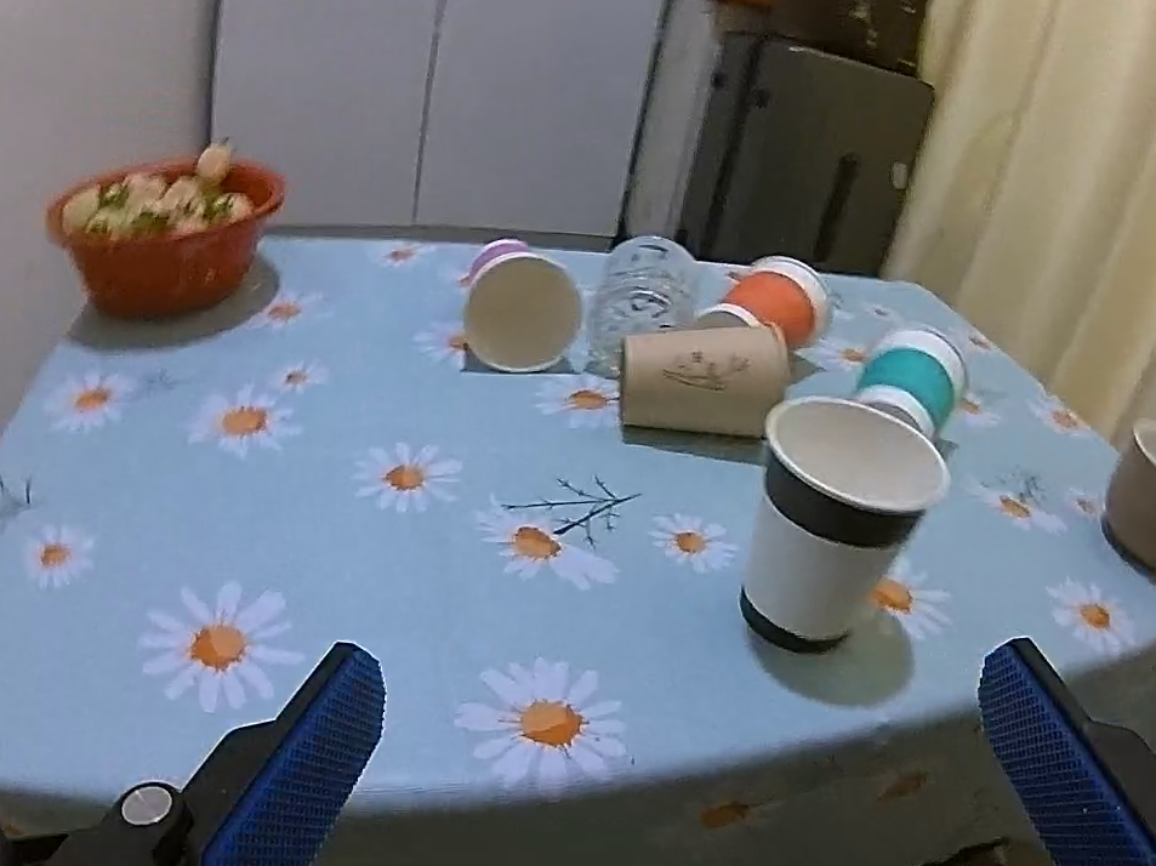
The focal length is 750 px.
Suppose two grippers wait at opposite side edges of the image. Which one, left or right, has the shorter reach to the orange-sleeved cup at 787,295? right
Suppose the planner flips the frame vertically. Which side, right or left, holds the black-banded paper cup at 881,459? right
Suppose a radar at the camera lens pinged once. Would the echo off the black-banded paper cup at 881,459 arrive before the echo off the orange-sleeved cup at 787,295? yes
Consider two claims. First: the black-banded paper cup at 881,459 is farther from the lens than the orange-sleeved cup at 787,295. Second: the orange-sleeved cup at 787,295 is farther from the lens than the black-banded paper cup at 881,459. Which one is correct, the second claim or the first claim? the second claim
If the two vertical halves of the frame changed places, would the black-banded paper cup at 881,459 be found to the right of the centre line? no
To drag the brown paper cup at 713,382 away from the teal-sleeved cup at 915,371, should I pull it leftward in the picture? yes
